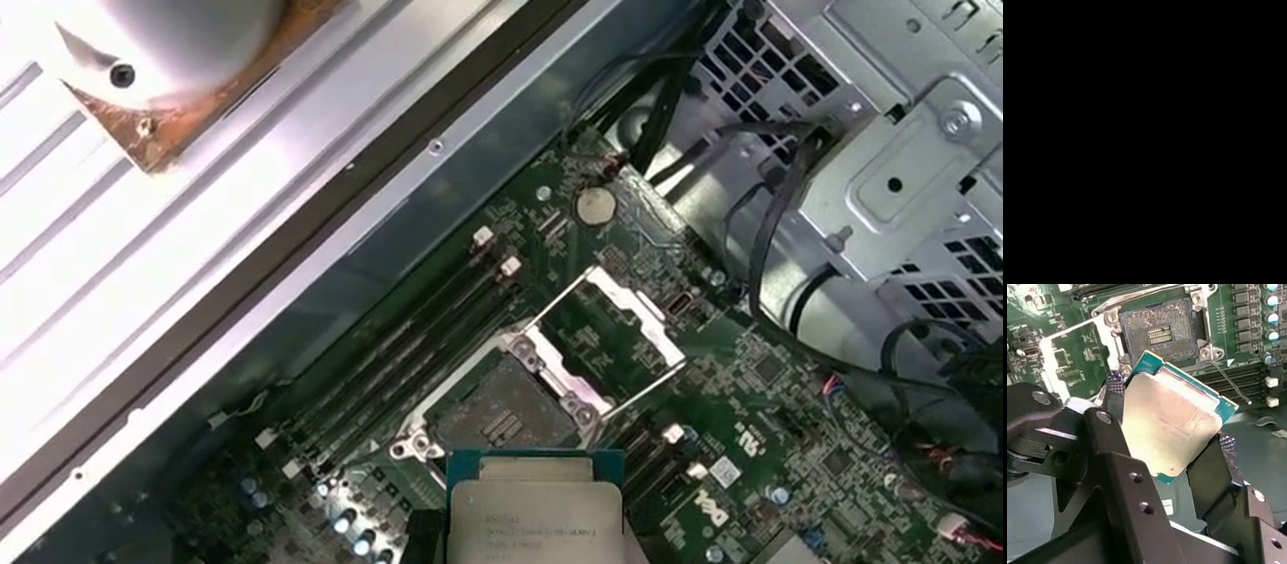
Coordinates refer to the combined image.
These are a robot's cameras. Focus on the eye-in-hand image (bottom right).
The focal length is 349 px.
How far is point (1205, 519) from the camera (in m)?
0.133
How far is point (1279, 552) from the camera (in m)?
0.090
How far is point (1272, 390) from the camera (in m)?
0.305
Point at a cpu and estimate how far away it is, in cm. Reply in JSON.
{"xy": [1174, 426], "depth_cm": 14.3}
